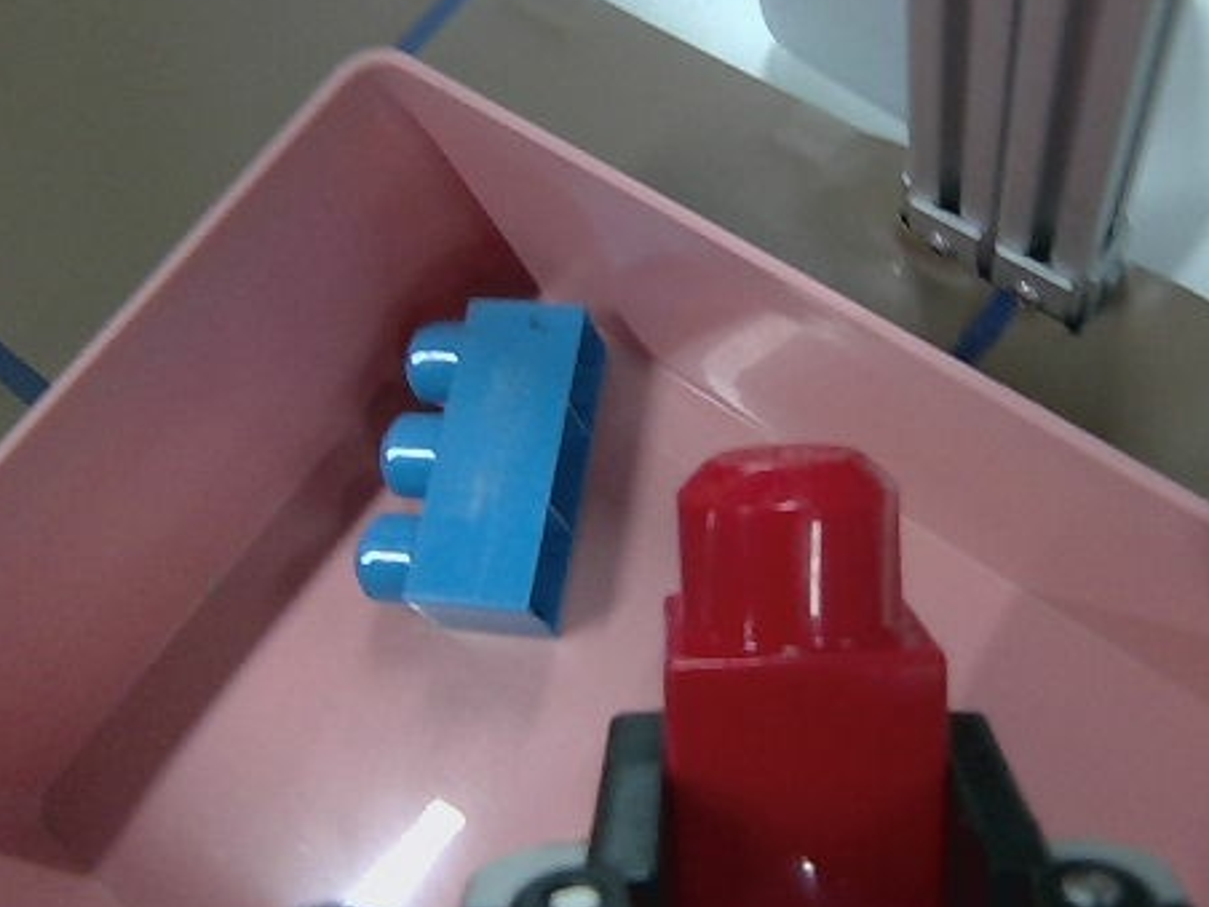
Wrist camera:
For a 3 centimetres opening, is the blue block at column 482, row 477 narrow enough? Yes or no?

No.

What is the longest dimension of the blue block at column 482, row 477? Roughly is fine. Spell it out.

Ten centimetres.

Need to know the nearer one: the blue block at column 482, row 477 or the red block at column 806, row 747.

The red block.

